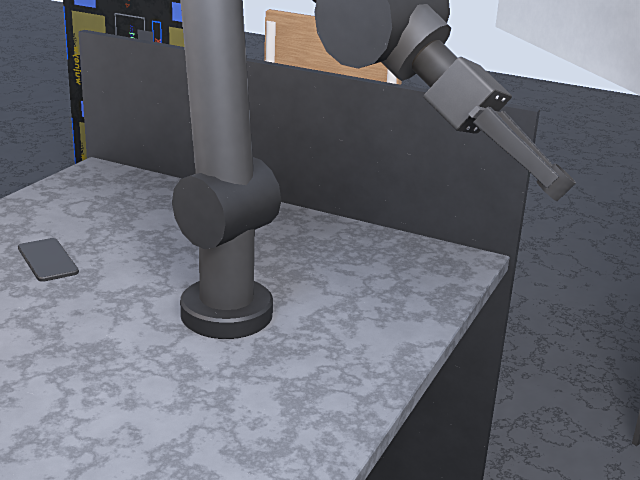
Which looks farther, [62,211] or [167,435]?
[62,211]

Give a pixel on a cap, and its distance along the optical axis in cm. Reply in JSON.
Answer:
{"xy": [559, 183], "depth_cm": 98.7}

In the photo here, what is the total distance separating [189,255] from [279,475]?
1.971 ft

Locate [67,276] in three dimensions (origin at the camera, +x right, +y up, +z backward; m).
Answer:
(-0.417, -0.060, -1.527)

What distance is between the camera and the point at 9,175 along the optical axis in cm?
364.7

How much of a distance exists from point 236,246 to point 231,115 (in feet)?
0.64

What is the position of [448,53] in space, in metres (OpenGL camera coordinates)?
(0.143, 0.207, -1.027)

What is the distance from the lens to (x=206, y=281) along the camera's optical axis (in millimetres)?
1376

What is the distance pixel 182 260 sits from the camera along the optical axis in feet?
5.25

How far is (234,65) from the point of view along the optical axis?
1.25 meters

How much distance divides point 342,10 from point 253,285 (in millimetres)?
517

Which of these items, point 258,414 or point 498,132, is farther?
point 258,414

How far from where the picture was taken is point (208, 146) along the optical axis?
128.2cm

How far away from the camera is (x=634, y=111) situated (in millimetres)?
4819

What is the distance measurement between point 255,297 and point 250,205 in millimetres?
175

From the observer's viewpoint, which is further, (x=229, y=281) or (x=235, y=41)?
(x=229, y=281)

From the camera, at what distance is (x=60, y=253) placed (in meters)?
1.58

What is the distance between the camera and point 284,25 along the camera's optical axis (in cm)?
261.1
